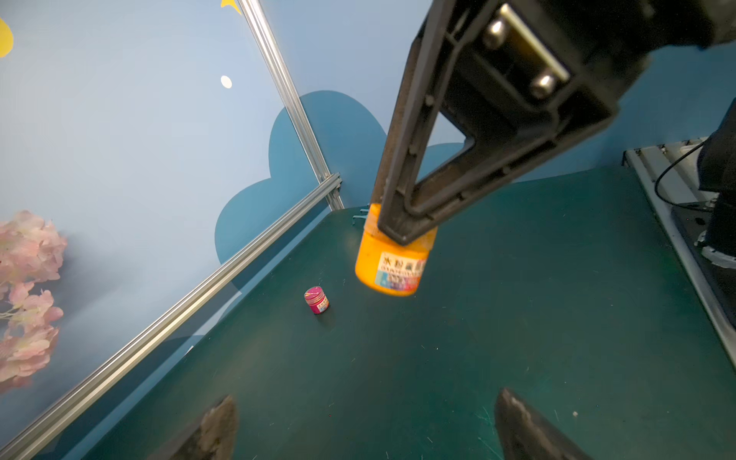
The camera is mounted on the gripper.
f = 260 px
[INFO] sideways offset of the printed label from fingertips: Right: 1.4 cm
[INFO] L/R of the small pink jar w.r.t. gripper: Left
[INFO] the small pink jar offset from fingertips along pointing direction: 28.6 cm
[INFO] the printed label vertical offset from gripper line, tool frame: Up: 3.8 cm
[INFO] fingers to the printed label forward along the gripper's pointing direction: 2.0 cm
